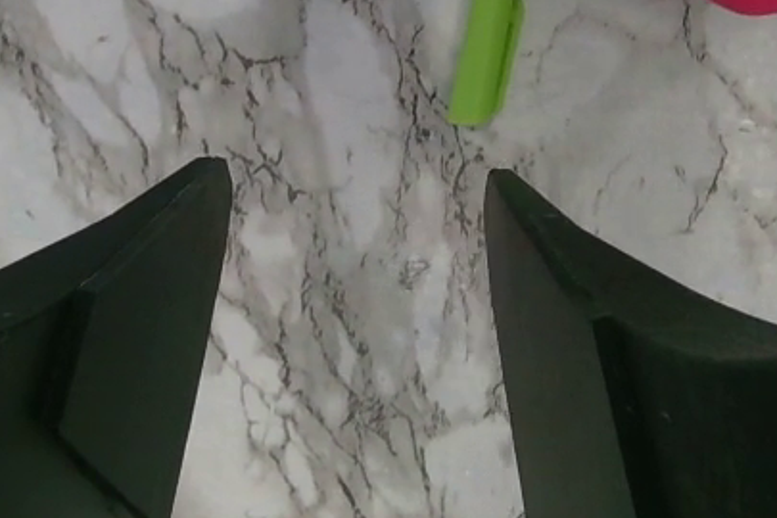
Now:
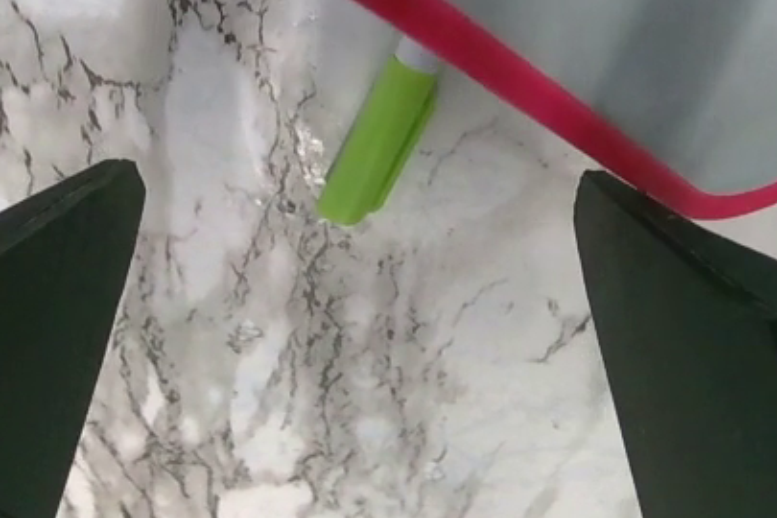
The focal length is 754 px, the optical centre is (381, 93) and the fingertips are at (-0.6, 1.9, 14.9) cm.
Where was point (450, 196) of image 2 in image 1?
[558, 89]
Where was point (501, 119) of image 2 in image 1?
[583, 6]
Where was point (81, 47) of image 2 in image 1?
[232, 38]
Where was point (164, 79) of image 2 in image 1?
[300, 47]
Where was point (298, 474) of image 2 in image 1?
[491, 407]
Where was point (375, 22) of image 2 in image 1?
out of view
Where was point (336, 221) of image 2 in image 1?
[467, 137]
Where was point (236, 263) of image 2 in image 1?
[392, 200]
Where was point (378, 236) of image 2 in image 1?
[506, 143]
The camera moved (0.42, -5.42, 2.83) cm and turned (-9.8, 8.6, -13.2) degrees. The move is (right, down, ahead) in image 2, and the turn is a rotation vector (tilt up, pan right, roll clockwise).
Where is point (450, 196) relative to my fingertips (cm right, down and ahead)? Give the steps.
Same point in image 1: (558, 89)
Lens distortion: small
Without the rotation = (558, 89) rotated by (9.8, -8.6, 13.2) degrees = (455, -11)
Parallax in y = -11 - 196 = -207 px
Pixels from centre = -11 - 93 = -104 px
Depth = (focal length * move down - pixels from centre * move ahead) / parallax = (754 * (-5.42) - (-104) * 2.83) / (-207) = (-4086.68 - (-294.32)) / (-207) = -3792.36 / (-207) = 18.3 cm
Right of the camera = (x - centre x) * depth / focal length = (450 - 381) * 18.3 / 754 = 1.7 cm
Down from the camera = (y - centre y) * depth / focal length = (196 - 93) * 18.3 / 754 = 2.5 cm
From the fingertips = (right, down, depth) - fingertips = (1.7, 2.5, 18.3) - (-0.6, 1.9, 14.9) = (2.3, 0.6, 3.4) cm
Between the fingers? no
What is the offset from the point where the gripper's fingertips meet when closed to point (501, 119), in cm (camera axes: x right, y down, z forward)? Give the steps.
Same point in image 1: (583, 6)
Lens distortion: small
Without the rotation = (583, 6) rotated by (9.8, -8.6, 13.2) degrees = (500, -87)
Parallax in y = -87 - 119 = -206 px
Pixels from centre = -87 - 93 = -180 px
Depth = (focal length * move down - pixels from centre * move ahead) / parallax = (754 * (-5.42) - (-180) * 2.83) / (-206) = (-4086.68 - (-509.4)) / (-206) = -3577.28 / (-206) = 17.4 cm
Right of the camera = (x - centre x) * depth / focal length = (501 - 381) * 17.4 / 754 = 2.8 cm
Down from the camera = (y - centre y) * depth / focal length = (119 - 93) * 17.4 / 754 = 0.6 cm
From the fingertips = (right, down, depth) - fingertips = (2.8, 0.6, 17.4) - (-0.6, 1.9, 14.9) = (3.4, -1.3, 2.5) cm
Between the fingers? no
